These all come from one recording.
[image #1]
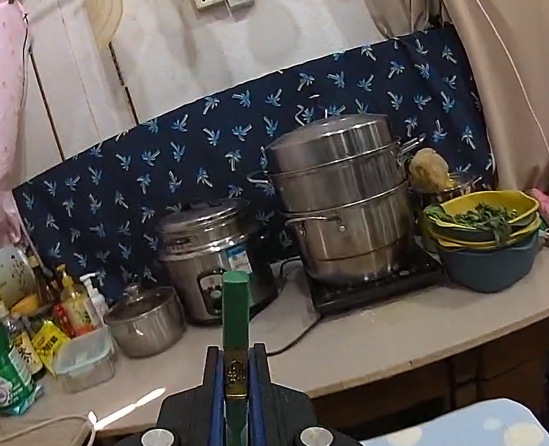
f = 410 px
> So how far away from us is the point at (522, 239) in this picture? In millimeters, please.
648
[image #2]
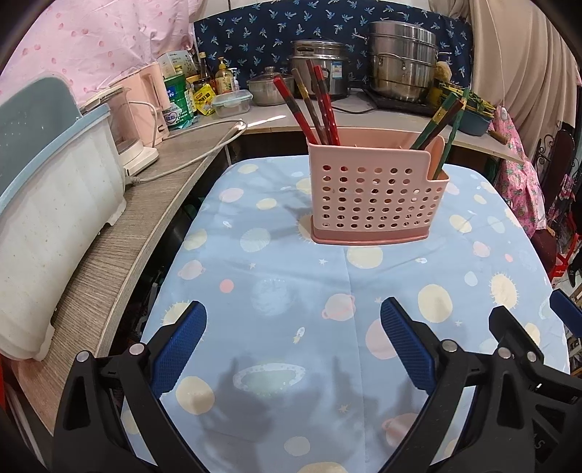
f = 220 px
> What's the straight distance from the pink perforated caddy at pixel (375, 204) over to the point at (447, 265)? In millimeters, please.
145
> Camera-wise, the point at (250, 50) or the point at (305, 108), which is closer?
point at (305, 108)
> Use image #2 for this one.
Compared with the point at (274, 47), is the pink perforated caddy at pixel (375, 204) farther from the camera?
No.
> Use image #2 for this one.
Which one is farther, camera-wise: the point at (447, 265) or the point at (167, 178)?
point at (167, 178)
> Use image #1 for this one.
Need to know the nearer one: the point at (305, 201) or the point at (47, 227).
point at (305, 201)
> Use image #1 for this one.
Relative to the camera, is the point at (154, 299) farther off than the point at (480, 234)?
Yes.
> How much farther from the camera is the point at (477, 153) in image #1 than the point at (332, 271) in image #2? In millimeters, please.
712
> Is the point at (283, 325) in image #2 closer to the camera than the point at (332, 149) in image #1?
Yes.
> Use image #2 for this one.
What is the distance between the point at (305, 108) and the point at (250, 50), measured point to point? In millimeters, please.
578
